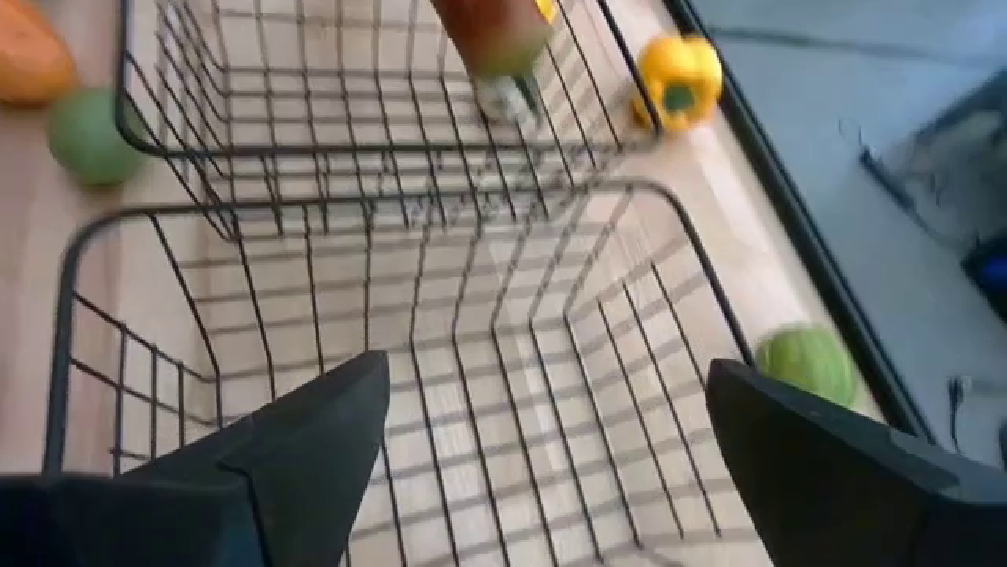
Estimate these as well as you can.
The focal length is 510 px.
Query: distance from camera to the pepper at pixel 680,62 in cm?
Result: 45.0
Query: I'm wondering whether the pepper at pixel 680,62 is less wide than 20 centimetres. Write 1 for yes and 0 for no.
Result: 1
